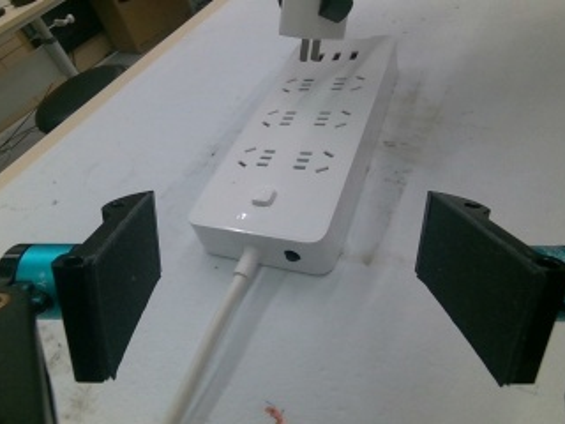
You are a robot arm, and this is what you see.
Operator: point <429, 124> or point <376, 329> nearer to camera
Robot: point <376, 329>
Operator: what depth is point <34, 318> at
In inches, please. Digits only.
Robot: 2.3
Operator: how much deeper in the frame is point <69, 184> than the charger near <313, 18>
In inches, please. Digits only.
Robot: 3.5
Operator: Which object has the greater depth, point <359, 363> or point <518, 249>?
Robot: point <359, 363>
